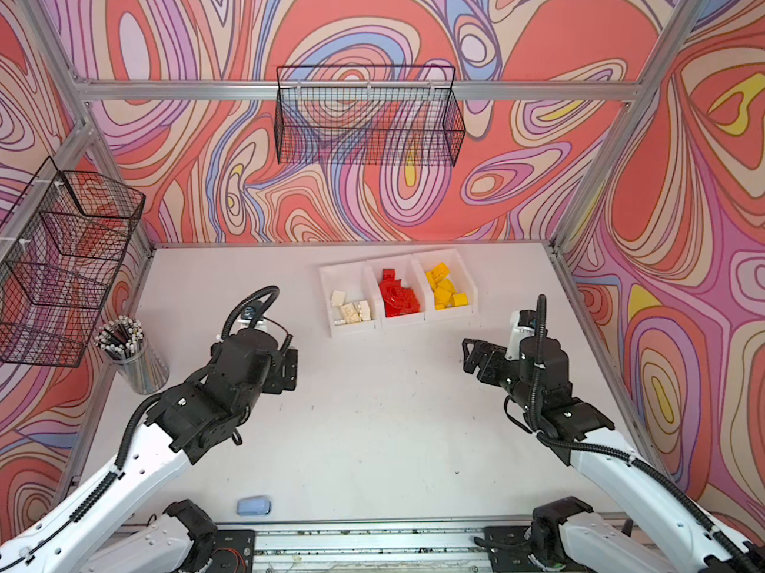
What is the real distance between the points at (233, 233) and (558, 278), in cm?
92.7
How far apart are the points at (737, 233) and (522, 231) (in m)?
0.581
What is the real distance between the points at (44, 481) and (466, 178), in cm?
116.0
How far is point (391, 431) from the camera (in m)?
0.892
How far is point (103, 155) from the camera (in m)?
1.031
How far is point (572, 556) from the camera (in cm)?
62.5
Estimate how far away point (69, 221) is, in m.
0.785
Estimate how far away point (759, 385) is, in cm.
68.1
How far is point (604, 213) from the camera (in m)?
1.089
